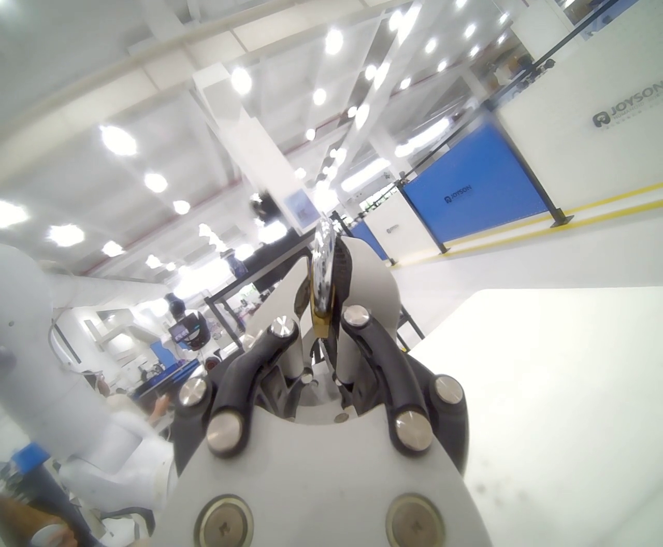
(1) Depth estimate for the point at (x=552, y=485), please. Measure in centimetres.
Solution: 22.3 cm.
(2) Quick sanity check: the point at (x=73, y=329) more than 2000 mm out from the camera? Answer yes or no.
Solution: Yes.
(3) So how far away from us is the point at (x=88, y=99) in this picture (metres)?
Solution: 1.788 m.
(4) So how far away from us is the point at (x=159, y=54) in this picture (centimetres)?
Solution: 192.3 cm.
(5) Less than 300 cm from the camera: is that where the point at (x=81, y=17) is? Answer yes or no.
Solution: Yes.
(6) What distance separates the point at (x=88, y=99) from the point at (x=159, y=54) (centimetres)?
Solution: 66.8 cm.
